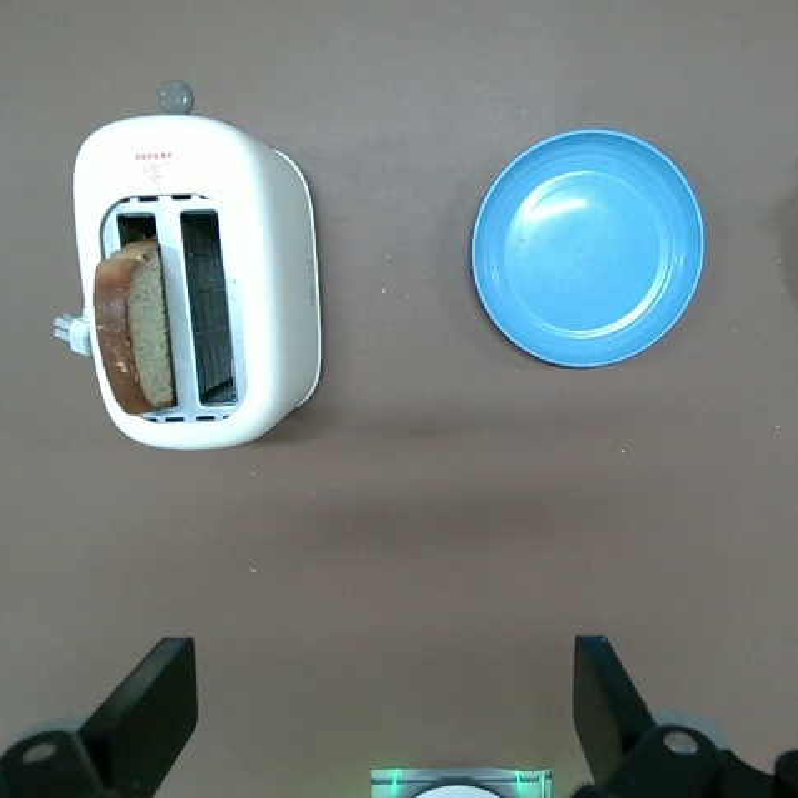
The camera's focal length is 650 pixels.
Lining the jaws up with the slice at (128, 281) requires a translation of 16.7 centimetres left and 11.7 centimetres up.
To be in line with the toaster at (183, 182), the fingertips should slide 14.5 centimetres left.
In the camera picture, the jaws need to travel toward the toaster by going up.
